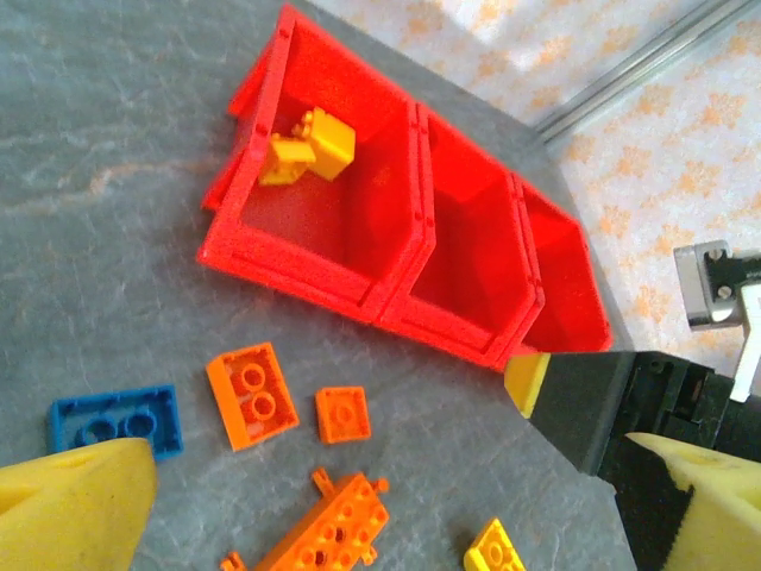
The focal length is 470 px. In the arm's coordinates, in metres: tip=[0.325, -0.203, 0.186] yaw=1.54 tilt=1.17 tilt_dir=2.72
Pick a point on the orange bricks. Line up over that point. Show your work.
Orange bricks: at (251, 396)
Where the gripper would land: (127, 527)
Offset right in the image ≈ 0.042 m
Offset up in the image ≈ 0.064 m
Image right, in the arm's axes = (cos(yaw), sin(yaw)) = (cos(1.54), sin(1.54)) = (0.031, 1.000)
Image up, in the arm's axes = (-sin(yaw), cos(yaw)) = (-1.000, 0.031)
Move = offset right × image right + offset up × image up = 0.042 × (0.031, 1.000) + 0.064 × (-1.000, 0.031) = (-0.063, 0.044) m
Target = tip + move = (0.325, -0.203) + (-0.063, 0.044) = (0.262, -0.159) m
Distance to move = √((-0.063)² + 0.044²) = 0.077 m
Already lined up (within 0.02 m)? 0.077 ≥ 0.02, so no
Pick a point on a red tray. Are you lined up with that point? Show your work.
Red tray: at (309, 256)
Where the gripper would land: (127, 527)
Offset right in the image ≈ 0.051 m
Offset up in the image ≈ 0.143 m
Image right, in the arm's axes = (cos(yaw), sin(yaw)) = (cos(1.54), sin(1.54)) = (0.031, 1.000)
Image up, in the arm's axes = (-sin(yaw), cos(yaw)) = (-1.000, 0.031)
Move = offset right × image right + offset up × image up = 0.051 × (0.031, 1.000) + 0.143 × (-1.000, 0.031) = (-0.141, 0.055) m
Target = tip + move = (0.325, -0.203) + (-0.141, 0.055) = (0.184, -0.148) m
Distance to move = √((-0.141)² + 0.055²) = 0.151 m
Lined up (within 0.02 m)? 0.151 ≥ 0.02, so no
